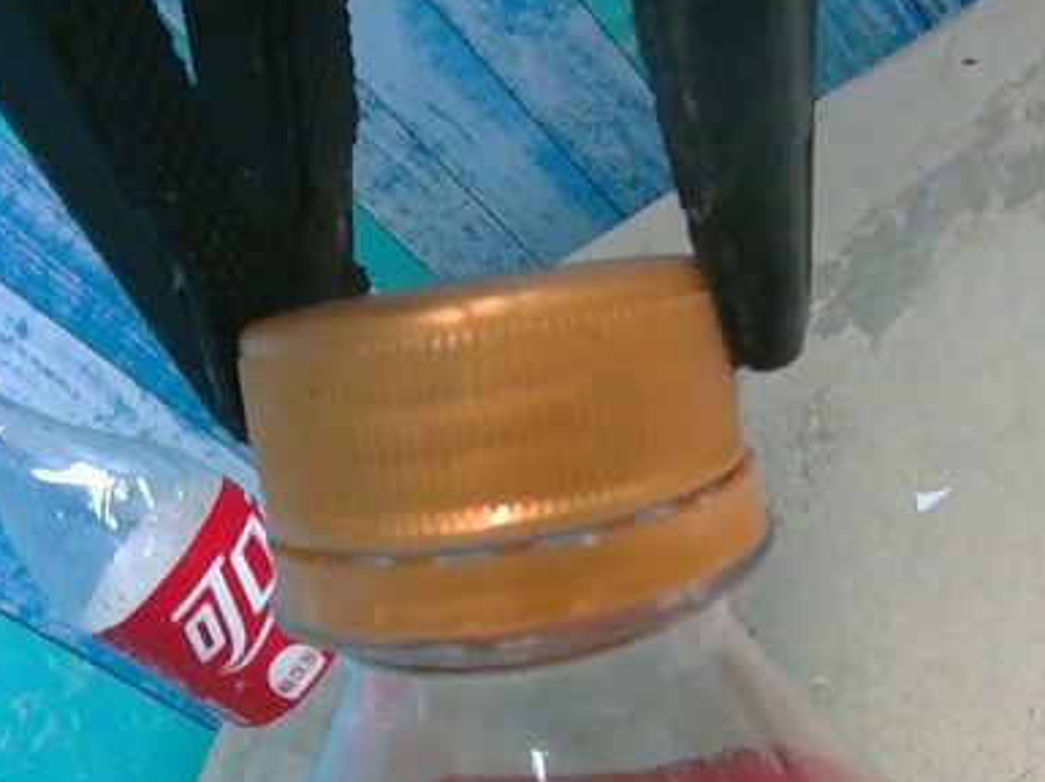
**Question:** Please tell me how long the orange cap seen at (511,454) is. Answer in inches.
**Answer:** 1.1 in.

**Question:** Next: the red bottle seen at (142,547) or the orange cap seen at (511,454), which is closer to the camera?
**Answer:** The orange cap.

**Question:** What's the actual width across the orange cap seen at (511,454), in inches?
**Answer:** 0.7 in.

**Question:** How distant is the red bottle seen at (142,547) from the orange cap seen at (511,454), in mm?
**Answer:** 309 mm.

